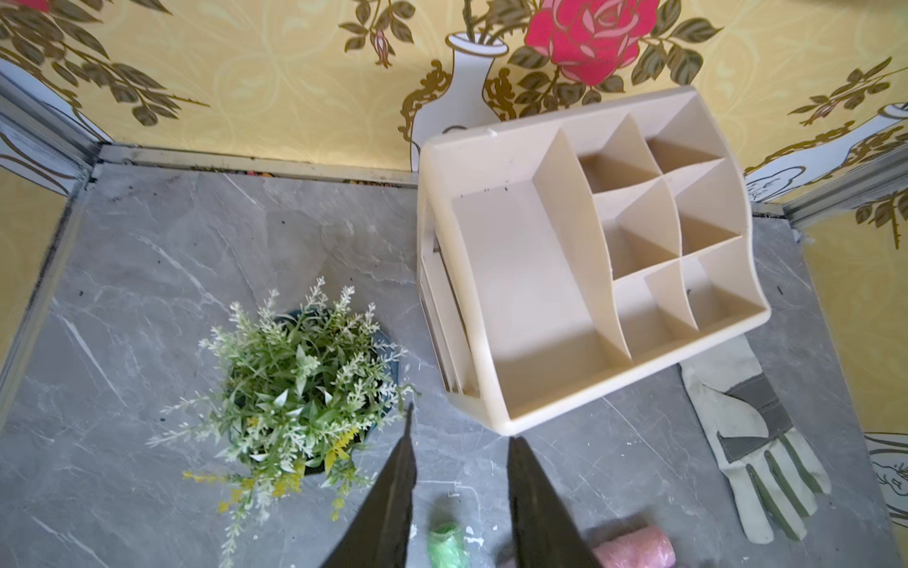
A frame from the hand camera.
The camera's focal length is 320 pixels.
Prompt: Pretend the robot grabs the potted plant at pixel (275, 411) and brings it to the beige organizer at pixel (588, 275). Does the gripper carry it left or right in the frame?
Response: right

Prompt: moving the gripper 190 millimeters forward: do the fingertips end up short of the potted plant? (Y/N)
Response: N

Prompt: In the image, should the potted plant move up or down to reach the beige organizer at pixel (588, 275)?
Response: up

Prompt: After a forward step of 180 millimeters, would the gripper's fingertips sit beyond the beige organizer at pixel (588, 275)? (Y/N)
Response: Y

